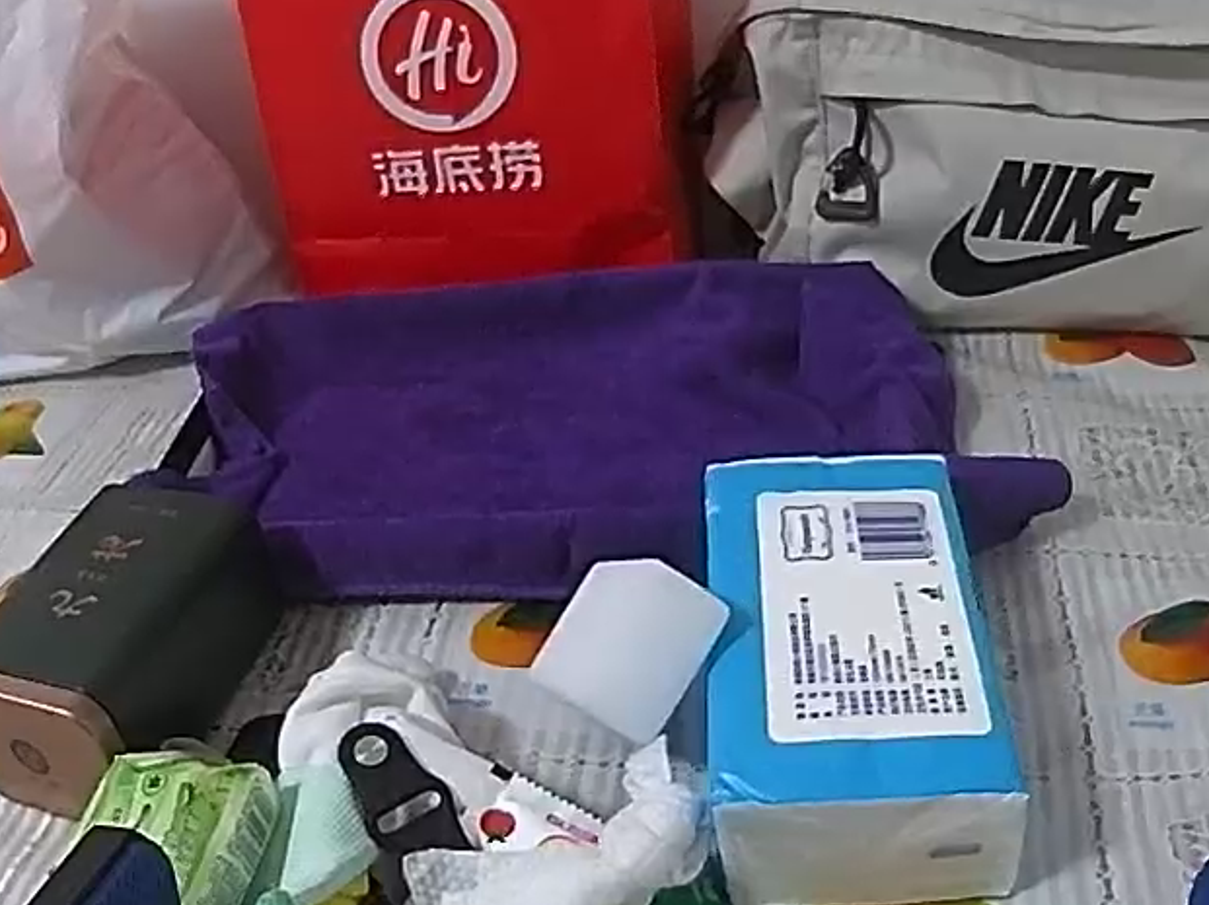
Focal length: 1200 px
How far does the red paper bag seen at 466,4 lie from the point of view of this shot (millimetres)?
568 millimetres, roughly.
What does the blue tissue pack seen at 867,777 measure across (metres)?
Close to 0.086 metres.
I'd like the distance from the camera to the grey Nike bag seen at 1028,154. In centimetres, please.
Close to 57.1 centimetres.
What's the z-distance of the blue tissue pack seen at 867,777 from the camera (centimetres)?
Roughly 31.9 centimetres.
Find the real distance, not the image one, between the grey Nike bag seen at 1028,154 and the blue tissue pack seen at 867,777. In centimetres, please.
About 37.6 centimetres, straight-line.
